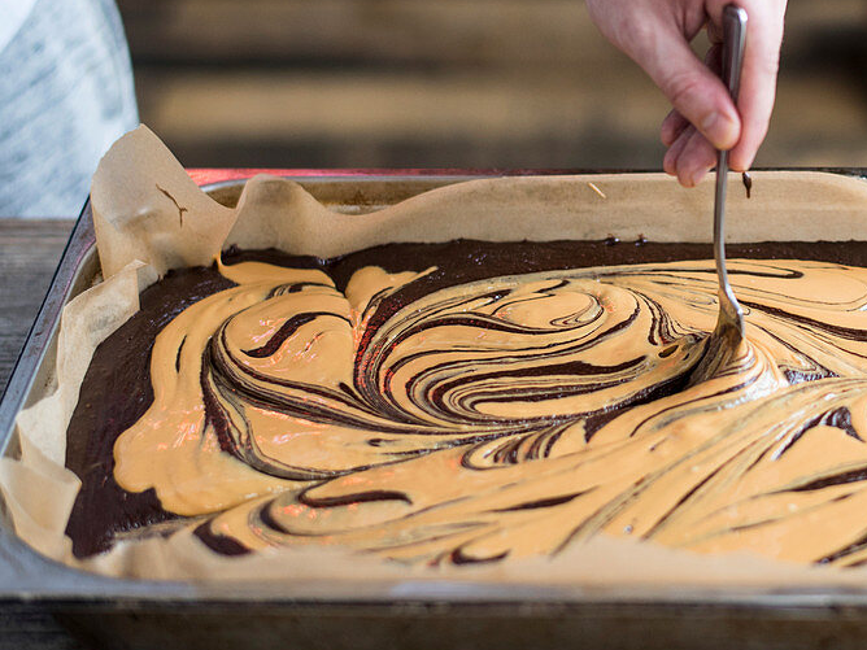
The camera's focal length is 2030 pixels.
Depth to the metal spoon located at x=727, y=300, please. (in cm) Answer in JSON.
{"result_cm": 89.4}

